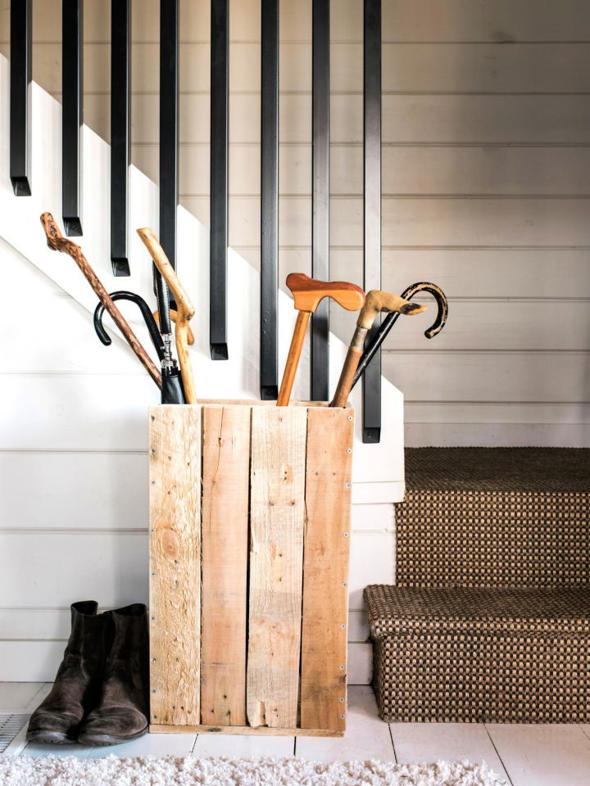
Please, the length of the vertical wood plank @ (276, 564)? About 0.56 metres.
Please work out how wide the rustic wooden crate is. I'd put it at 0.35 metres.
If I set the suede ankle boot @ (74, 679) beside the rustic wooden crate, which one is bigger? Larger one: the rustic wooden crate.
